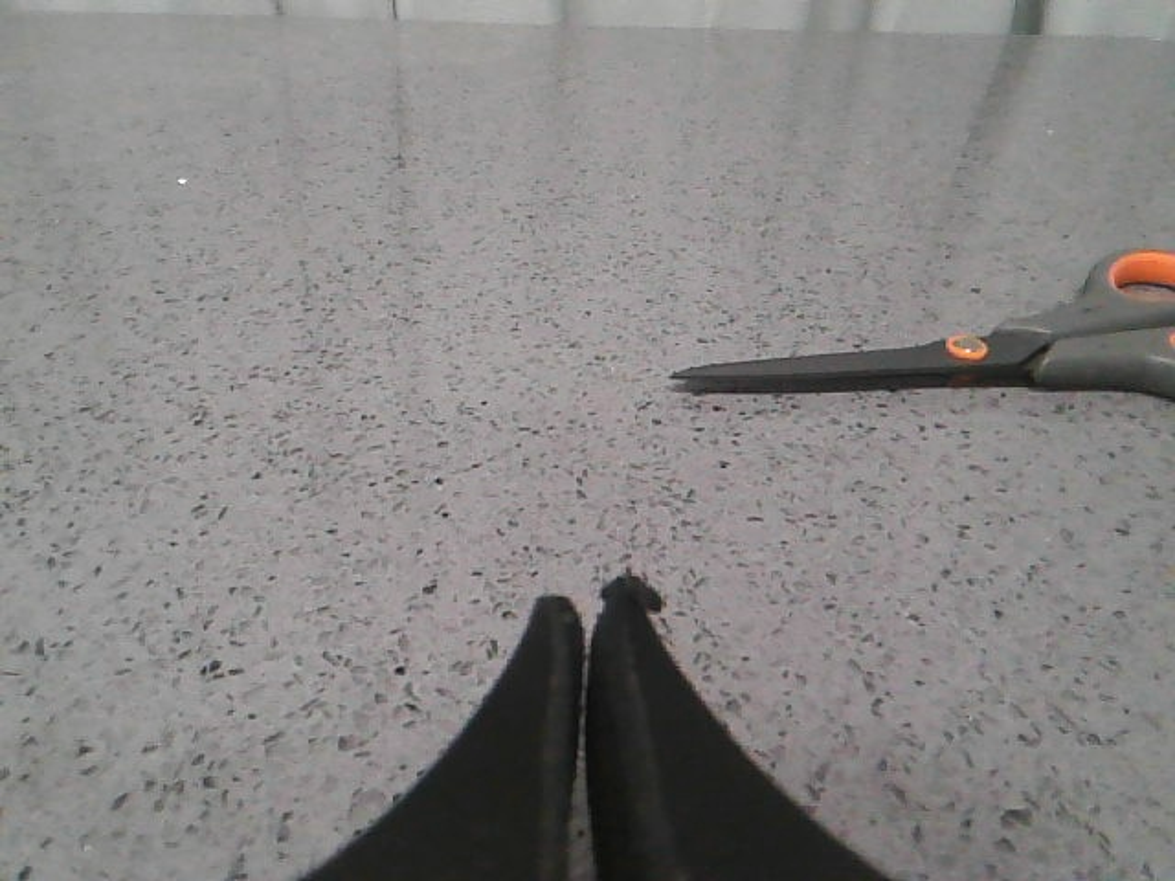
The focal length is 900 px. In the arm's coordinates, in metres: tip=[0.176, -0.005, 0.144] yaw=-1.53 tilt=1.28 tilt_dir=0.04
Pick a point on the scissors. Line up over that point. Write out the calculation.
Scissors: pixel (955, 355)
Where the gripper would land: (578, 825)
Offset right in the image: about 0.100 m
Offset up in the image: about 0.129 m
Image right, in the arm's axes = (cos(yaw), sin(yaw)) = (cos(-1.53), sin(-1.53)) = (0.041, -0.999)
Image up, in the arm's axes = (-sin(yaw), cos(yaw)) = (0.999, 0.041)
Move = offset right * image right + offset up * image up = 0.100 * (0.041, -0.999) + 0.129 * (0.999, 0.041) = (0.133, -0.095) m
Goal = tip + move = (0.176, -0.005) + (0.133, -0.095) = (0.309, -0.100) m
Length of the move = sqrt(0.133^2 + (-0.095)^2) = 0.163 m
Lined up before moving (within 0.02 m)? 0.163 >= 0.02, so no
